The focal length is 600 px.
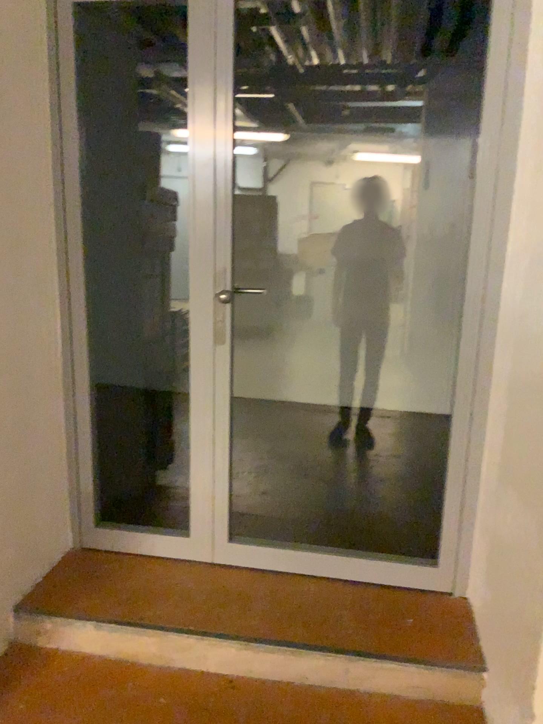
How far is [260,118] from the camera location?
407 centimetres

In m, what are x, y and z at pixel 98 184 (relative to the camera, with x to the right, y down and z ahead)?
(-1.25, -1.24, 4.38)

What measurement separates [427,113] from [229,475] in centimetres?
260

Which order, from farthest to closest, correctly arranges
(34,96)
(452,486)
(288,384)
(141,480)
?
(288,384), (141,480), (452,486), (34,96)

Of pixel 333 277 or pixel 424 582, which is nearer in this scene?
pixel 424 582

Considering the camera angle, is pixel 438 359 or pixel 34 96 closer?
pixel 34 96

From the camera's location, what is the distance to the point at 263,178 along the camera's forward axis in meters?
4.14

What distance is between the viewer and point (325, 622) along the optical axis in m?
1.99

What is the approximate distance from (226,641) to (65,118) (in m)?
1.82

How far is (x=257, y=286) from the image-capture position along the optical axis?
4.29m

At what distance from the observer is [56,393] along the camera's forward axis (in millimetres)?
2100

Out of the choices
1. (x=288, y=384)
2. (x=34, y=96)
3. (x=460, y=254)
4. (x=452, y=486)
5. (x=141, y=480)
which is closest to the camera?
(x=34, y=96)

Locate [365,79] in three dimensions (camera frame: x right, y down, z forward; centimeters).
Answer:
(61, -177, 388)

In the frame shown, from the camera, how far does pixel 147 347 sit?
447 centimetres

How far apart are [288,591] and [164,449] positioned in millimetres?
1467

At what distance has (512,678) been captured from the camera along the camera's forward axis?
1501mm

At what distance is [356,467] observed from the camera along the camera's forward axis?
3.35m

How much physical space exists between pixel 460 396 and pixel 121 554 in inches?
55.9

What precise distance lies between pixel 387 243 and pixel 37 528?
288cm

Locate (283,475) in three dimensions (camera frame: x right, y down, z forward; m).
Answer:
(0.07, 0.66, 3.26)

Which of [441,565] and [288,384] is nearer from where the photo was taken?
[441,565]

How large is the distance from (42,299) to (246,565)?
1222mm

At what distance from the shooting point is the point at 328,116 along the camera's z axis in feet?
13.0
